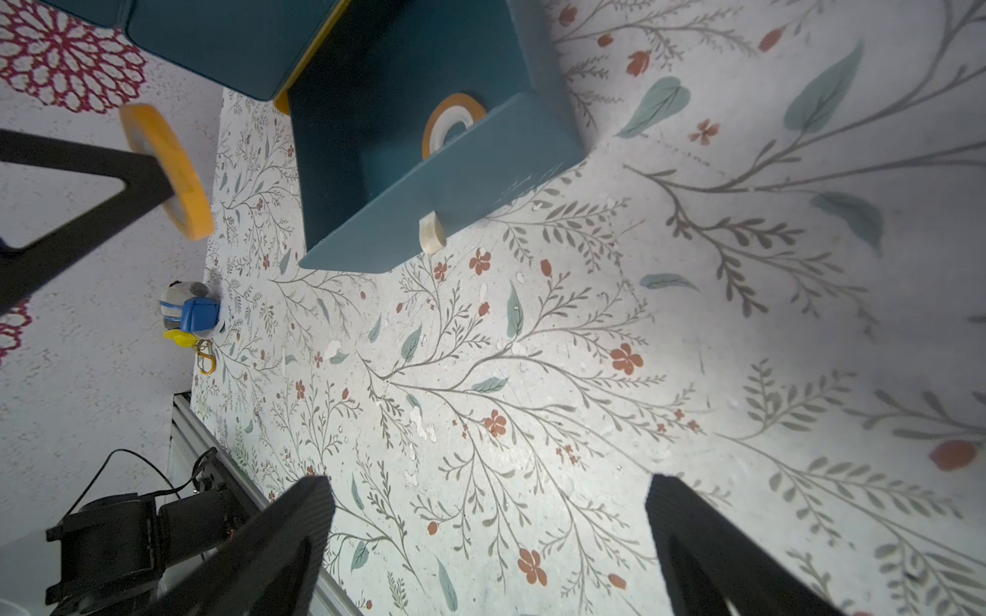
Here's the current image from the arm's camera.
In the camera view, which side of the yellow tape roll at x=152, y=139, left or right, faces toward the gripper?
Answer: right
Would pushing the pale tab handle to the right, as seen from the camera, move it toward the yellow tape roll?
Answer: no
